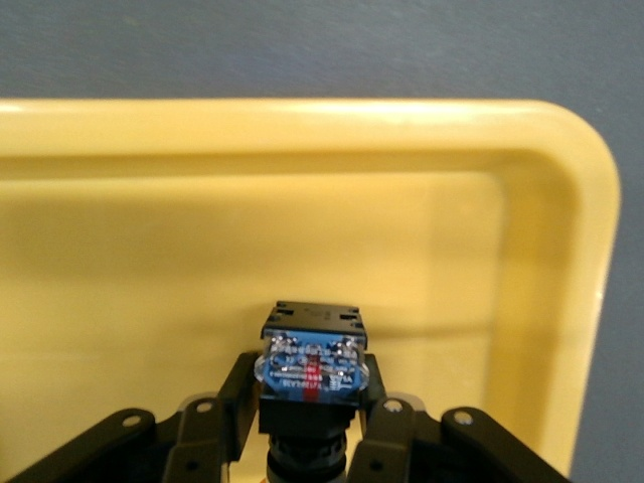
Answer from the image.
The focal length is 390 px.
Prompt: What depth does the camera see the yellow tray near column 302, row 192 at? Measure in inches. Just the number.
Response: 5.7

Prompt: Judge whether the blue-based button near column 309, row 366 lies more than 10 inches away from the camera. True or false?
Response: false

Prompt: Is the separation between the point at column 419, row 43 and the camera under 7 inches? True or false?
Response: true

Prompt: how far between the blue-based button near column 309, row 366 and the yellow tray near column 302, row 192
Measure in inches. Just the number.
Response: 2.4

